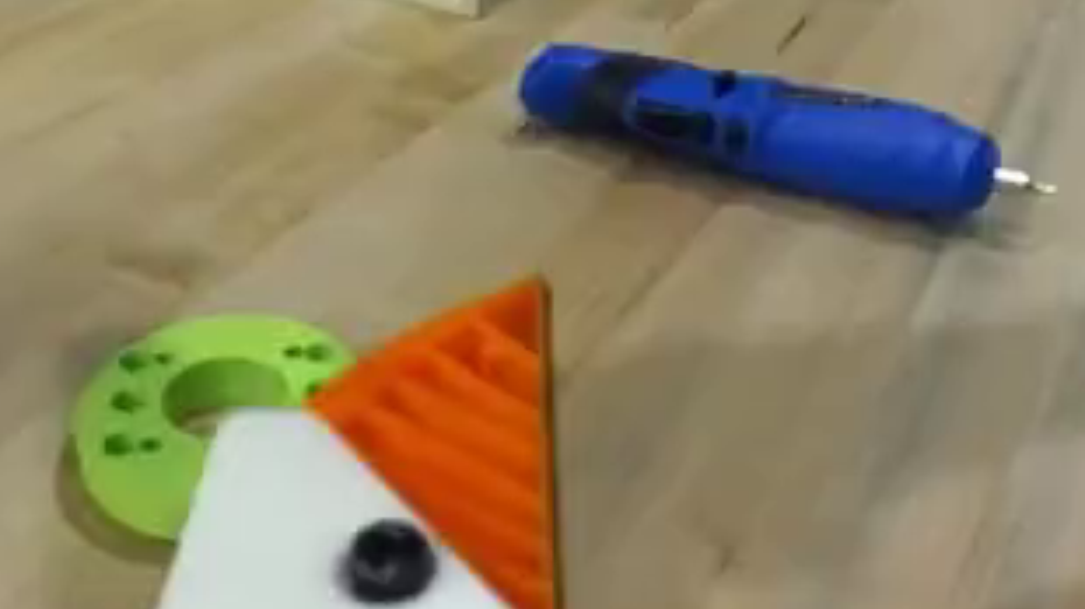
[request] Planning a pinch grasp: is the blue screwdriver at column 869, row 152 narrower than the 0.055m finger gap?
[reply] Yes
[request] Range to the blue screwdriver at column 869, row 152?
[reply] Around 514mm
